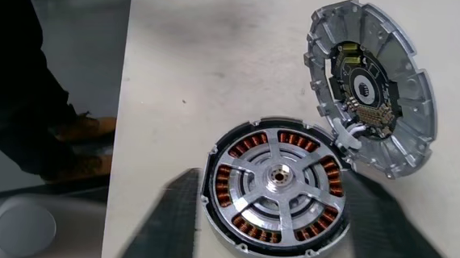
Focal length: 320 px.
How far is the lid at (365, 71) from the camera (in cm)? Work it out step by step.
Real size ≈ 8.0 cm
Opposite edges: (344, 2), (398, 176)
Apparent size = sqrt((398 - 344)^2 + (176 - 2)^2) = 182 px
Distance from the camera = focal length * real size / apparent size = 320 * 8.0 / 182 = 14.1 cm
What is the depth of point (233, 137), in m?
0.196
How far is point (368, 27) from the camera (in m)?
0.126
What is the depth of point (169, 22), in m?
0.318
